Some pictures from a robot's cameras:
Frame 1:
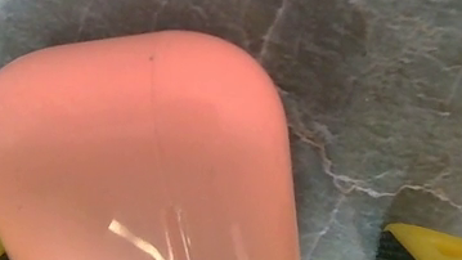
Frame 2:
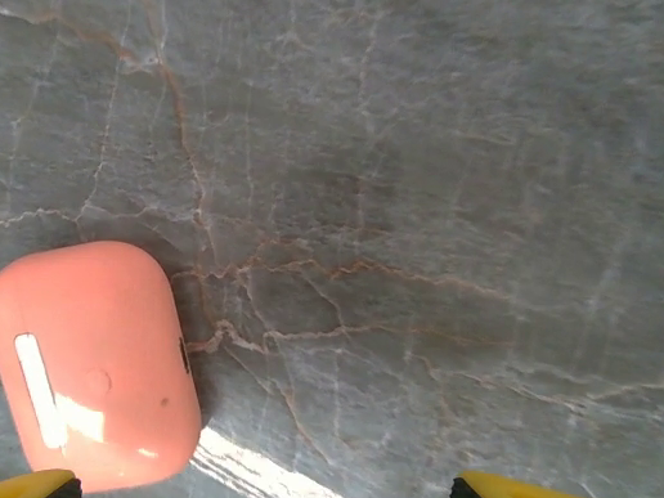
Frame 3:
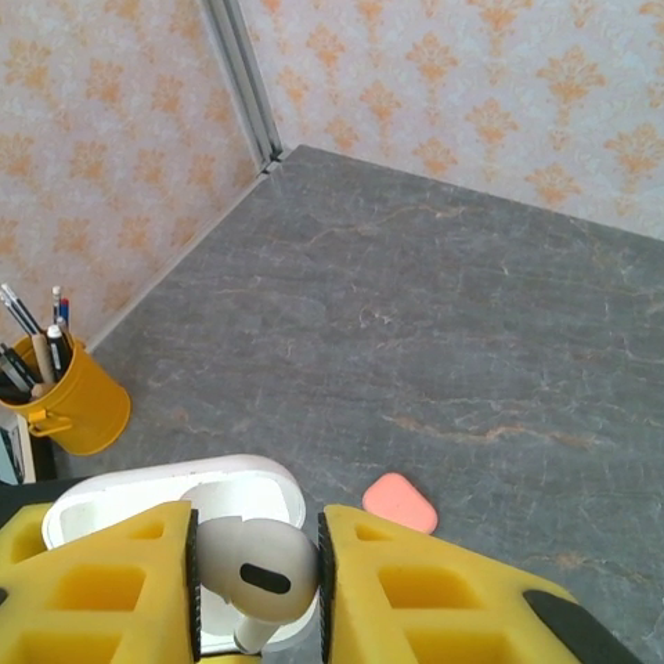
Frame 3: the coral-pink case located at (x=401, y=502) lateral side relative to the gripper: right
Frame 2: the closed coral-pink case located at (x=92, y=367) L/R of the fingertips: left
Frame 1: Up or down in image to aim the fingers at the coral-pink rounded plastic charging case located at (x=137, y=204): up
